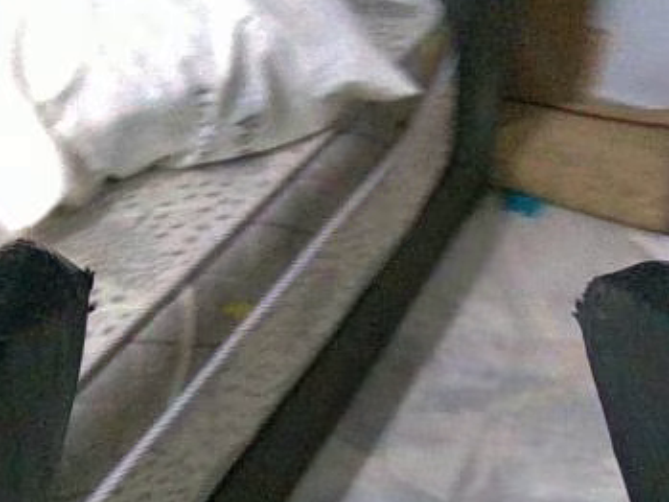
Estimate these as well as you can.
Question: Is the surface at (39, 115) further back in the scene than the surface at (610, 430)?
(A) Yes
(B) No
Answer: A

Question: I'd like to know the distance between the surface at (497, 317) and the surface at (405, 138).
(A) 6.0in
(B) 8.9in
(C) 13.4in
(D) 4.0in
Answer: C

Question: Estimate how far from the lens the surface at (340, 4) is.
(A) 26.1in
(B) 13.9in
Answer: A

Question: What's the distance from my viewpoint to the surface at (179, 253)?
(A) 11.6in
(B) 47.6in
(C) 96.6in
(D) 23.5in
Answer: D

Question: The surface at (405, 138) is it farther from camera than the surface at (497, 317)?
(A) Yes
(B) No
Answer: B

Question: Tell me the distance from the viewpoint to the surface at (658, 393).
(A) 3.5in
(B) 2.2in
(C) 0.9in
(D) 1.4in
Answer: A

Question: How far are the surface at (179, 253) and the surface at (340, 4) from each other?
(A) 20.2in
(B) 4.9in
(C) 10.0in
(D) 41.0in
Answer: C

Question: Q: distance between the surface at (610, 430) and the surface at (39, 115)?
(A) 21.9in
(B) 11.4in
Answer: A

